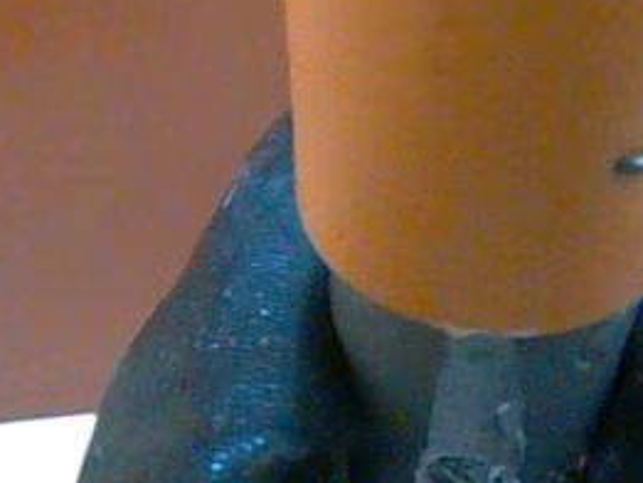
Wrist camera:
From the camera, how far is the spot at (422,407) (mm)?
Approx. 66 mm
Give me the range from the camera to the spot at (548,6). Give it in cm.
Approx. 4.9 cm
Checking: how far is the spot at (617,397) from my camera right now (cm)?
Approx. 6.9 cm
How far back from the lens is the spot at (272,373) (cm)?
Approx. 6.2 cm
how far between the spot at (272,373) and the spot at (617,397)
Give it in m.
Approx. 0.024 m
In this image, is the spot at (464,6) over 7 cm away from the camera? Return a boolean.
False
